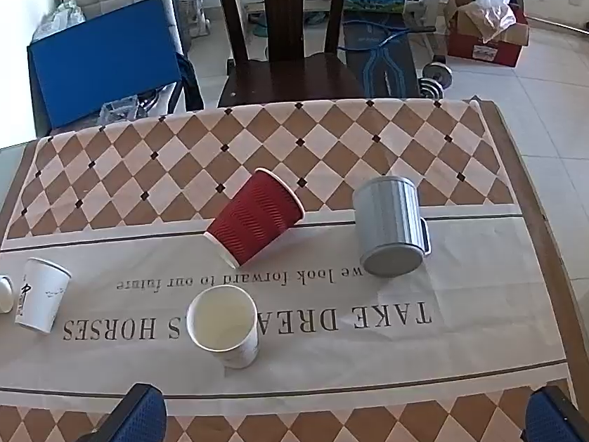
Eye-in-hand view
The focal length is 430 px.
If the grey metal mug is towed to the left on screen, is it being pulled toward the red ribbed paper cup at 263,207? yes
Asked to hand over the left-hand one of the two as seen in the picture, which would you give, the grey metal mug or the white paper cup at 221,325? the white paper cup
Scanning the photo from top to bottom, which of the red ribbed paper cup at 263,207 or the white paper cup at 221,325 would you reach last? the white paper cup
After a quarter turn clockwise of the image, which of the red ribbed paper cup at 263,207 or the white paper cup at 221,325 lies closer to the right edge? the red ribbed paper cup
